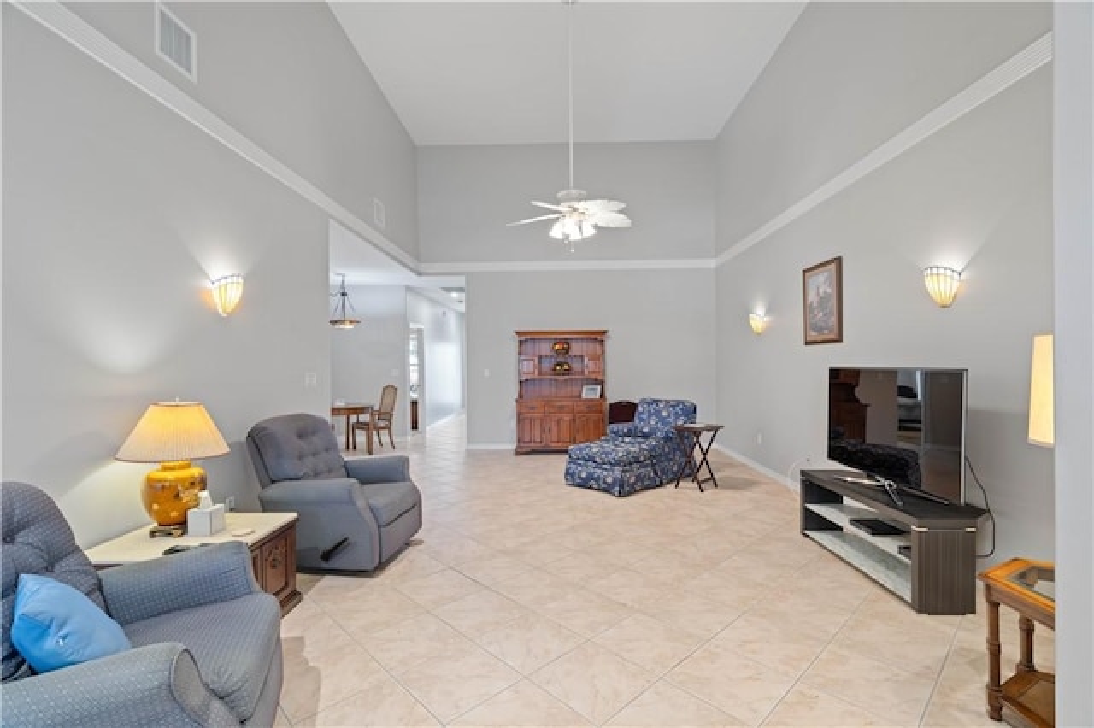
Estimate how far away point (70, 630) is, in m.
1.344
